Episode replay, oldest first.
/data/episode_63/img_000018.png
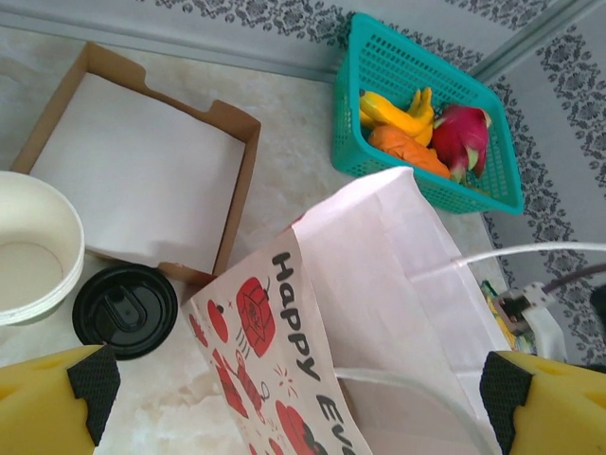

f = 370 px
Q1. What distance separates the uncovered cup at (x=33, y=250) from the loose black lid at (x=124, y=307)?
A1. Approx. 93 mm

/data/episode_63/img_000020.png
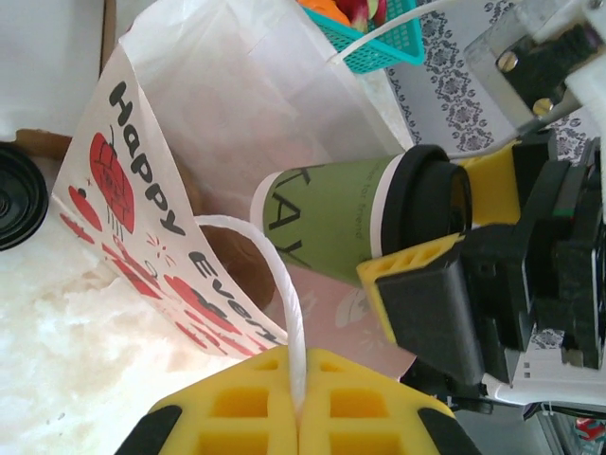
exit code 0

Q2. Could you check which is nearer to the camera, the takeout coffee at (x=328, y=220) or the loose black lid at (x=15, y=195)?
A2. The takeout coffee

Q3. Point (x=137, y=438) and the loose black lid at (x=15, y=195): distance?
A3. Approx. 334 mm

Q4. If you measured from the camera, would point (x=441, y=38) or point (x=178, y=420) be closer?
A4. Point (x=178, y=420)

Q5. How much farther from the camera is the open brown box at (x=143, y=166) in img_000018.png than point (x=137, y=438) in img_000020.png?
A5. 364 mm

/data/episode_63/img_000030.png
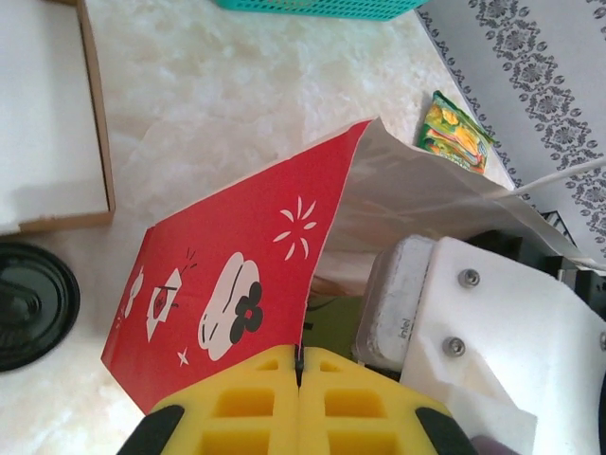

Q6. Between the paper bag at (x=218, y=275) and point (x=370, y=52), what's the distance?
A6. Approx. 485 mm

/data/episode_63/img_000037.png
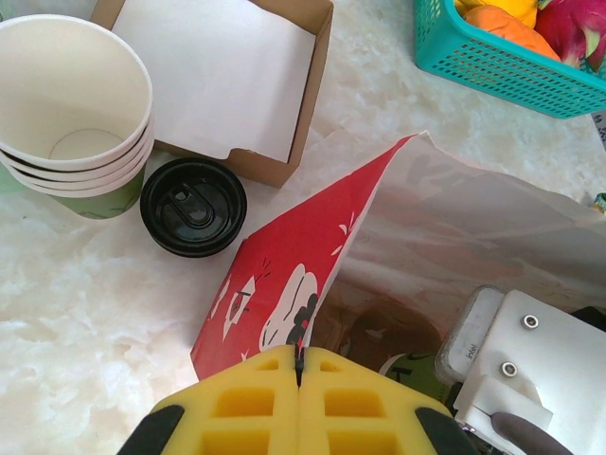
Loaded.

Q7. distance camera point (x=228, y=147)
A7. Approx. 374 mm

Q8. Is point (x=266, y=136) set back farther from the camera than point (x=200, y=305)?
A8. Yes

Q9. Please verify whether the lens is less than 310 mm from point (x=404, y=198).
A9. Yes

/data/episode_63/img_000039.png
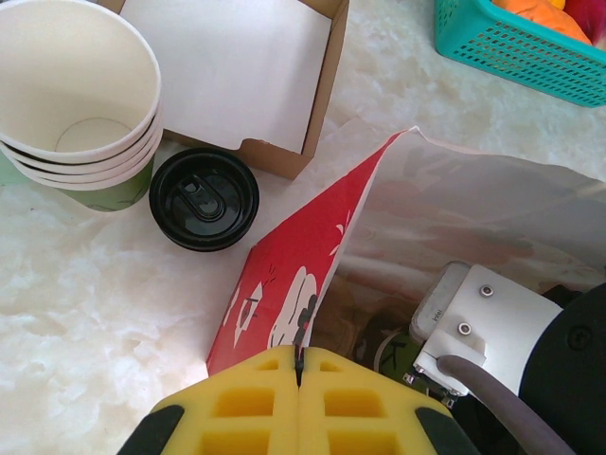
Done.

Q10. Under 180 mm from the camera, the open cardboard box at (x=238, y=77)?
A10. No

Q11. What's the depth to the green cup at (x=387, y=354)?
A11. Approx. 298 mm

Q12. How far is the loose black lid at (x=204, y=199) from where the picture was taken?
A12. Approx. 327 mm

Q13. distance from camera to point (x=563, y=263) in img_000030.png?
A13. Approx. 148 mm

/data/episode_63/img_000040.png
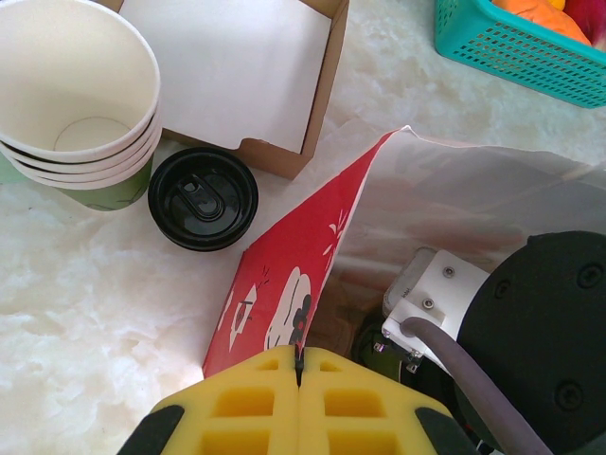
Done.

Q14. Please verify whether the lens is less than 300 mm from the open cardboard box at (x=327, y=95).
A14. No

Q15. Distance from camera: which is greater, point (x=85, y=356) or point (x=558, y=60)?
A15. Point (x=558, y=60)

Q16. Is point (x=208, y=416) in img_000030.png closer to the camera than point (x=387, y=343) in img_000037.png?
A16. Yes

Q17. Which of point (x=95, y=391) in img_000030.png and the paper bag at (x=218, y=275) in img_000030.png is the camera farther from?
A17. Point (x=95, y=391) in img_000030.png

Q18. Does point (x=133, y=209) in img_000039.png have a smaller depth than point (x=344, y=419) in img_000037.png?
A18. No

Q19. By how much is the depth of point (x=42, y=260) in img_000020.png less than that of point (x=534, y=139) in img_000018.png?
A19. 386 mm

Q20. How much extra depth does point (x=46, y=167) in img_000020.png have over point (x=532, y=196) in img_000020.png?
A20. Approx. 205 mm

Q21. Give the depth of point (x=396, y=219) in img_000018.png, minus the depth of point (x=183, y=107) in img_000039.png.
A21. -82 mm

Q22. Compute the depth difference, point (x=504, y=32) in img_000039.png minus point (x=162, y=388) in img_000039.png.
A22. Approx. 101 mm

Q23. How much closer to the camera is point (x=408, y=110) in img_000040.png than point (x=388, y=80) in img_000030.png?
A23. 93 mm

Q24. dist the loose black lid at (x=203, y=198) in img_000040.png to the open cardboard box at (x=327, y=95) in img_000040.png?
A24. Approx. 152 mm

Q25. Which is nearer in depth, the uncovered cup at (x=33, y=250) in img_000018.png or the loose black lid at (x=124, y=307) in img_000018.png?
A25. The uncovered cup

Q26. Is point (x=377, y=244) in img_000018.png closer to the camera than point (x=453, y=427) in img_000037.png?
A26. No

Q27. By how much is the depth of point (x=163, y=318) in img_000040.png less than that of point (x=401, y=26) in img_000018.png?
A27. 303 mm

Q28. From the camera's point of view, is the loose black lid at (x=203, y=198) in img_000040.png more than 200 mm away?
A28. Yes

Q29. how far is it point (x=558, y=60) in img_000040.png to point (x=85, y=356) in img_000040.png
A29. Approx. 583 mm

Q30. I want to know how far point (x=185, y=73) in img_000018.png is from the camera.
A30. Approx. 504 mm

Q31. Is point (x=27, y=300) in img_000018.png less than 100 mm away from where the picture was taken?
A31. No

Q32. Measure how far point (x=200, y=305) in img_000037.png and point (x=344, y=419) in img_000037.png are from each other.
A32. Approx. 294 mm

